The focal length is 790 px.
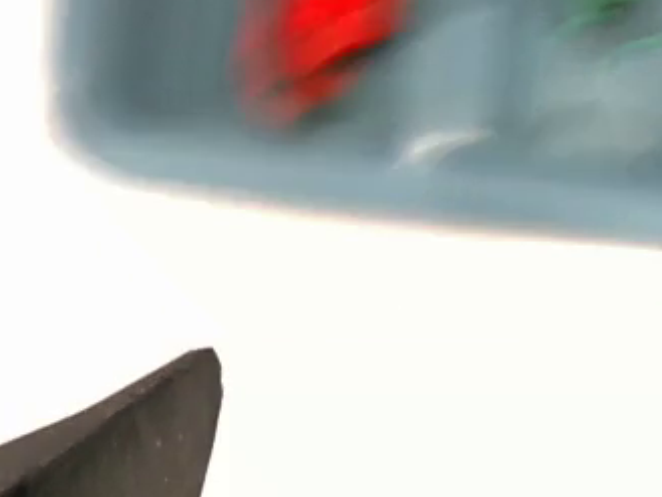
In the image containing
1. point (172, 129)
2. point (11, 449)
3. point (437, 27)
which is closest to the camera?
point (11, 449)

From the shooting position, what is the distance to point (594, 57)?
314 millimetres

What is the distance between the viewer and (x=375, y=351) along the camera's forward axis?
13.60 inches

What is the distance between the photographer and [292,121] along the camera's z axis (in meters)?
0.328

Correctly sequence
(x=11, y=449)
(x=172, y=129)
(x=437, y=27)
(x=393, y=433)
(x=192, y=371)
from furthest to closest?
(x=393, y=433)
(x=437, y=27)
(x=172, y=129)
(x=192, y=371)
(x=11, y=449)

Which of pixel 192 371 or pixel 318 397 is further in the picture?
pixel 318 397

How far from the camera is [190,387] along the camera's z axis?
14.0 centimetres

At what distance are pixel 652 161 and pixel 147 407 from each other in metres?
0.256

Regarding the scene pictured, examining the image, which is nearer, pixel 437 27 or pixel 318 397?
pixel 437 27

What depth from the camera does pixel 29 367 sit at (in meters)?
0.369

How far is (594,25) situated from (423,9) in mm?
71

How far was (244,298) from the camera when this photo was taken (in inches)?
13.89

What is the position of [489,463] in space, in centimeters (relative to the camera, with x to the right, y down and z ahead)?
(6.9, 9.4, 34.1)

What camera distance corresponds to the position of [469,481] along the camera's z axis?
0.342 m

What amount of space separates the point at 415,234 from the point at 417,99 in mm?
57

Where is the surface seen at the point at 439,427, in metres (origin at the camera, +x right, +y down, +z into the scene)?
(0.047, 0.078, 0.343)

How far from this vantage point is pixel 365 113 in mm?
328

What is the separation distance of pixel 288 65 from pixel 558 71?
4.32 inches

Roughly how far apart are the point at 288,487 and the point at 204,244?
0.369 ft

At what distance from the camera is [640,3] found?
307 millimetres

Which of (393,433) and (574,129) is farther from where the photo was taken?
(393,433)

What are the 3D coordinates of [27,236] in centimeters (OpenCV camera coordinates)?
(-12.9, -0.5, 36.5)

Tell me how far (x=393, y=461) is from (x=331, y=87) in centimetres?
16.2
